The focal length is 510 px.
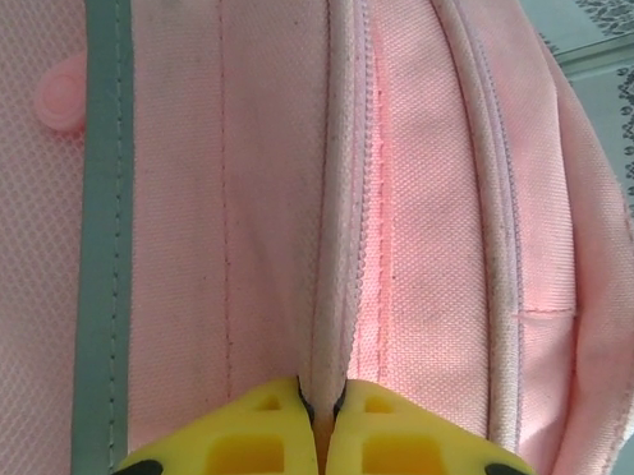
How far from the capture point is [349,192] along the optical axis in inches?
3.52

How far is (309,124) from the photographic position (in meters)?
0.096

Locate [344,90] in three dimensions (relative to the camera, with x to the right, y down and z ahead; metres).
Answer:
(0.005, -0.027, 0.092)

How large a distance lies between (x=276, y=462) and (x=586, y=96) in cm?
85.6

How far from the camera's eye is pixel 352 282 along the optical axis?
3.48 inches

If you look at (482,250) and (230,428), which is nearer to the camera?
(230,428)

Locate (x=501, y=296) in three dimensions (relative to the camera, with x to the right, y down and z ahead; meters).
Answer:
(0.046, 0.015, 0.125)

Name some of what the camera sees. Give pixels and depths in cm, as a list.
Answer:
- backpack [430, 170]: 12.5 cm

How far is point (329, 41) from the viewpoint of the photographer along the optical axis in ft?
0.312

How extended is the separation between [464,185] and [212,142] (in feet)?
0.208

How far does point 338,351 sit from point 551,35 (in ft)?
2.489

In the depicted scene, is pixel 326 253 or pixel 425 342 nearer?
pixel 326 253

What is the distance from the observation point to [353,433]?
0.236 ft

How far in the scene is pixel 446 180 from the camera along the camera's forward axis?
0.126 metres

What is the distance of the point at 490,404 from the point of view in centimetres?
12.5

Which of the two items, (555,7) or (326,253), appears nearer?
(326,253)

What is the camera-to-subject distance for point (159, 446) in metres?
0.068
